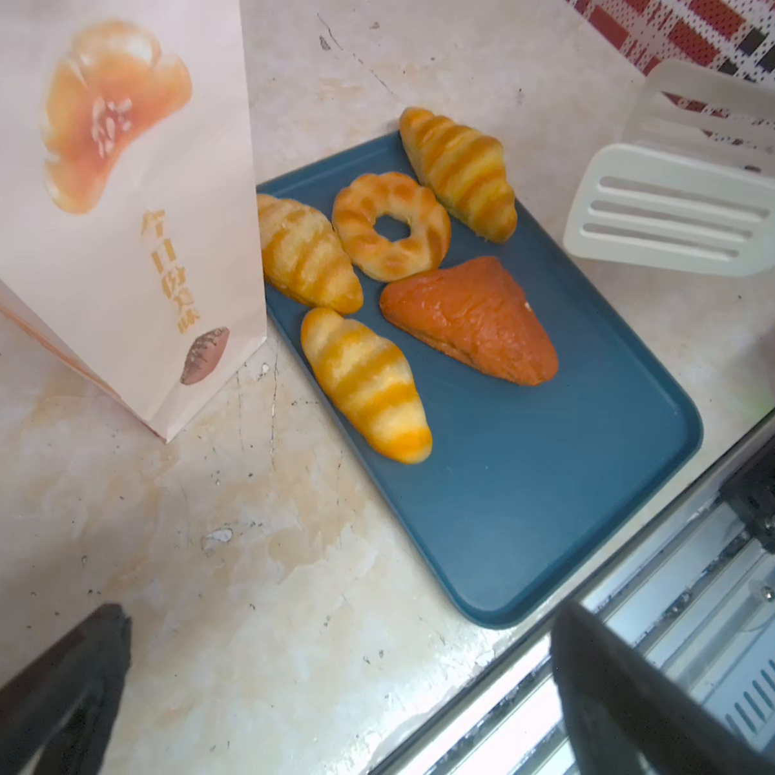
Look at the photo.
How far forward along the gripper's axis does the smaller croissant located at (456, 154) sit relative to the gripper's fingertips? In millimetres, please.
367

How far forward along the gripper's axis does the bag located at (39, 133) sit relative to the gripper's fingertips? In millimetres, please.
74

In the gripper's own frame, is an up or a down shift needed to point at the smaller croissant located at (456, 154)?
up

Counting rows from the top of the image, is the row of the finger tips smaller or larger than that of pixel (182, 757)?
smaller

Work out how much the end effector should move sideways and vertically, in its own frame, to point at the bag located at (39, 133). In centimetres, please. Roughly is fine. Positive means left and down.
(+8, -9)

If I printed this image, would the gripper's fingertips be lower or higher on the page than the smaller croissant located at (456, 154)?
lower

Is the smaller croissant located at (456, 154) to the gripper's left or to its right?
right

